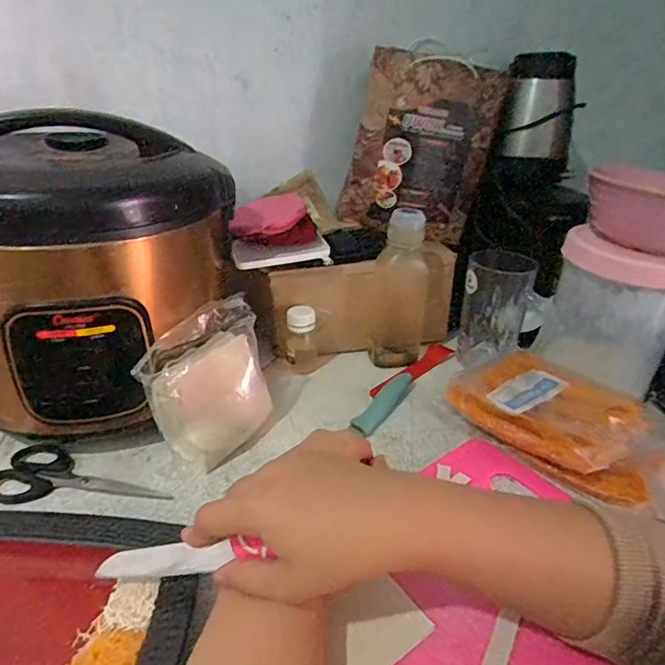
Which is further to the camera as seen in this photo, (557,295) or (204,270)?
(557,295)

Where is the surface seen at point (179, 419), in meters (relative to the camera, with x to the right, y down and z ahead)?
(-0.133, 0.076, 0.429)

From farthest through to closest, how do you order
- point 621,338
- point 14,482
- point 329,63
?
point 329,63 → point 621,338 → point 14,482

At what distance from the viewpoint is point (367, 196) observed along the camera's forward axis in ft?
2.007

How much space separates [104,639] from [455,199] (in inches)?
22.17

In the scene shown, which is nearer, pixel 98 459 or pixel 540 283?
pixel 98 459

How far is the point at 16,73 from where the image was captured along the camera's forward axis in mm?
546

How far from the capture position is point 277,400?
21.59 inches

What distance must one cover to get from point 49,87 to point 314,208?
1.099 feet

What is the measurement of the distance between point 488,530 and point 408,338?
0.354m

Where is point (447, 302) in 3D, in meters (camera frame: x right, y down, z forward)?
(0.147, -0.038, 0.633)

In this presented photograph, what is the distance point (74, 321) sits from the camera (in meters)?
0.378

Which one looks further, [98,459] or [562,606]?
[98,459]

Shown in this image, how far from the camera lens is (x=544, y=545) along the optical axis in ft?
0.894

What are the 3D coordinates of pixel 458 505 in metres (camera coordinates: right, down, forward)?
(0.071, 0.098, 0.278)

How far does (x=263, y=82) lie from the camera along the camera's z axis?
60.8cm

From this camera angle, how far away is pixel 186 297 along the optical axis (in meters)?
0.462

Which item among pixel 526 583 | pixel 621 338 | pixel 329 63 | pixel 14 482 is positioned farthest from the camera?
pixel 329 63

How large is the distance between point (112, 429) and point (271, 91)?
1.441ft

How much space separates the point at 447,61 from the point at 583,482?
46.7 centimetres

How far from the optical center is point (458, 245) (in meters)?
0.639

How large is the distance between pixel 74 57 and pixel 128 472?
0.460 metres

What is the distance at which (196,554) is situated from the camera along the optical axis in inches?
12.06
